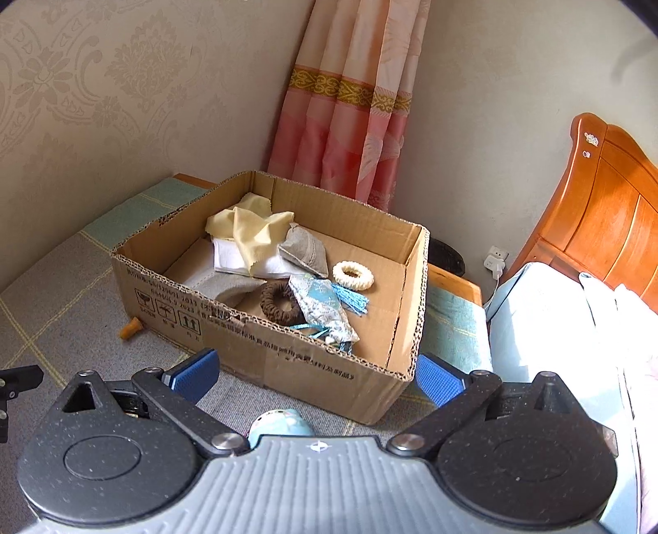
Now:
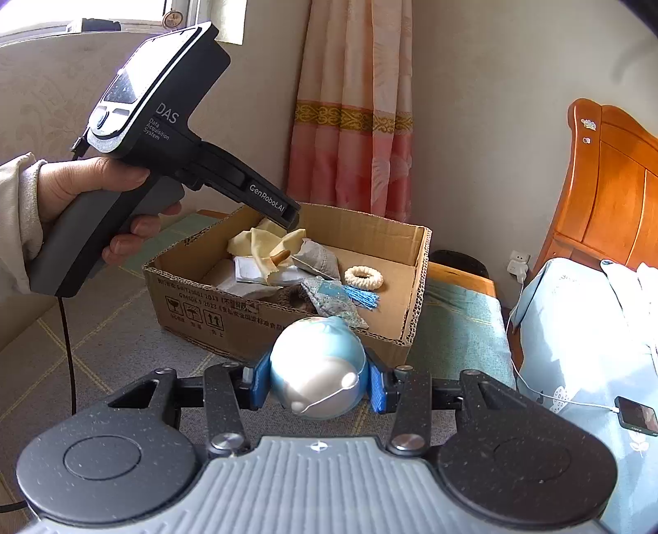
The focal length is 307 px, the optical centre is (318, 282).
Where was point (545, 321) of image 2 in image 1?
[516, 324]
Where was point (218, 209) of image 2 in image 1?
[198, 175]
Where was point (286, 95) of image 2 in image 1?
[283, 58]
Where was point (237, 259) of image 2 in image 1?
[217, 242]
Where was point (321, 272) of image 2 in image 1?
[309, 266]
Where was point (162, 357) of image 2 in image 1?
[129, 355]
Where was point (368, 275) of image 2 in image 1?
[358, 273]
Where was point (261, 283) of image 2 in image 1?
[242, 275]
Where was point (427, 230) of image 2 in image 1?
[424, 231]
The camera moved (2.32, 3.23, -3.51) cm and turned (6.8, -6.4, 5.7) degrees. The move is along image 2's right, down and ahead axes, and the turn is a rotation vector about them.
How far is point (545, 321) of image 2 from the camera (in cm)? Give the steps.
Match in image 1: (516, 324)
Lens distortion: too large to triangulate
Depth ≈ 75.1 cm
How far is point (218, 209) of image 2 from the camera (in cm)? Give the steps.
Match in image 1: (198, 175)
Lens distortion: too large to triangulate
Depth ≈ 64.8 cm
